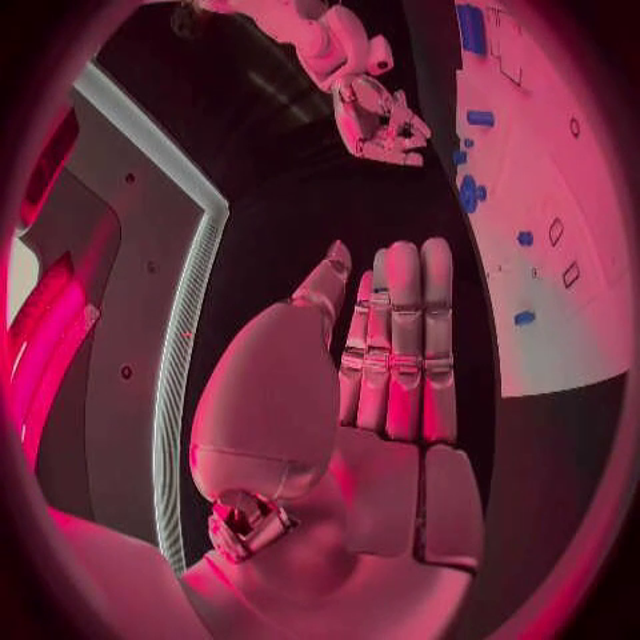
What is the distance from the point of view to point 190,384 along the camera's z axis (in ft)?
3.70

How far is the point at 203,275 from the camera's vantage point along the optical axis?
1252 mm

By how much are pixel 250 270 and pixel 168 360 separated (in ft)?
2.94

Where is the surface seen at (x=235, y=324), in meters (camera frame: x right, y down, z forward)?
(-0.485, 0.012, 0.940)

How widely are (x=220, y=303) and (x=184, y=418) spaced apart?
2.562 feet

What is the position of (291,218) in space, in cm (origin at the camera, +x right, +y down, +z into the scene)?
(-16.6, -42.6, 87.6)

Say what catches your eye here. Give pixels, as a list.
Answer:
- board (547, 200)

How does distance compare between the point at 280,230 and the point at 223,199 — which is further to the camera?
the point at 223,199

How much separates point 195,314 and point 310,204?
108.7 cm

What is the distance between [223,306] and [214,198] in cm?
88.7

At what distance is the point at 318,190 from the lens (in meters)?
0.83

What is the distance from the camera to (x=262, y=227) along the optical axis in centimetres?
99.3

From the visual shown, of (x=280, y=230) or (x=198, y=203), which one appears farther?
(x=198, y=203)

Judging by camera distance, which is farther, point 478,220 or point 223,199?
point 223,199

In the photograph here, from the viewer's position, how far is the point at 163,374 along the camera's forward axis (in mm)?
994

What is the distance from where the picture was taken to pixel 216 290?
1131 mm

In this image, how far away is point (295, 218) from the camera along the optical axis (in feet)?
2.82

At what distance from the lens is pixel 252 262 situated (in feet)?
3.17
